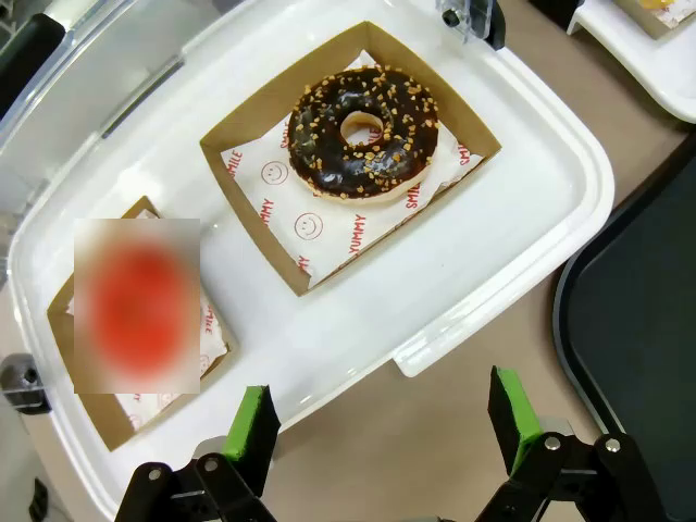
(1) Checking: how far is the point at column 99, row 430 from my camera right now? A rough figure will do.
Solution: 24 centimeters
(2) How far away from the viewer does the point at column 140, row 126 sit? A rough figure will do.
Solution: 29 centimeters
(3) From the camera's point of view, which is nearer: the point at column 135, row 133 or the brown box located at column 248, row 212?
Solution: The brown box located at column 248, row 212
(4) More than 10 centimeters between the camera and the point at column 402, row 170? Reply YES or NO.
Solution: YES
